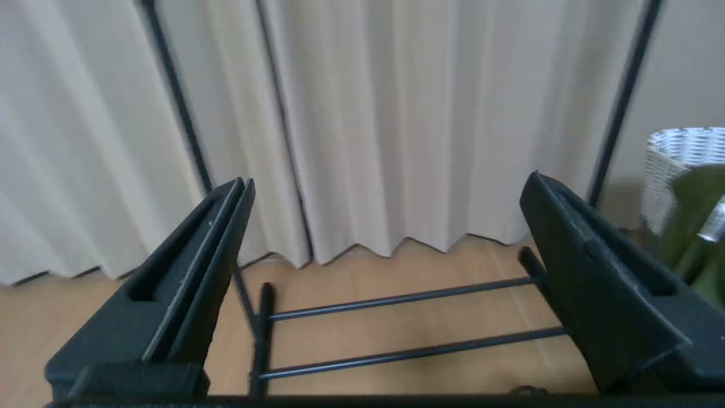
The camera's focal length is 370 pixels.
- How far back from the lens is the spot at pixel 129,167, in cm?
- 93 centimeters, roughly.
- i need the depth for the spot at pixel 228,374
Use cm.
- 87 centimeters or so.
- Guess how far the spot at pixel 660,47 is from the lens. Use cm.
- Its depth is about 81 centimeters.
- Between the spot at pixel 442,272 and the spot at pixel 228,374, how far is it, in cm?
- Around 61 centimeters.
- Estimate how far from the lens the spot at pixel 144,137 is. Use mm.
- Its depth is about 908 millimeters.
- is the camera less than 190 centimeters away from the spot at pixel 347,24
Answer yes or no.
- yes
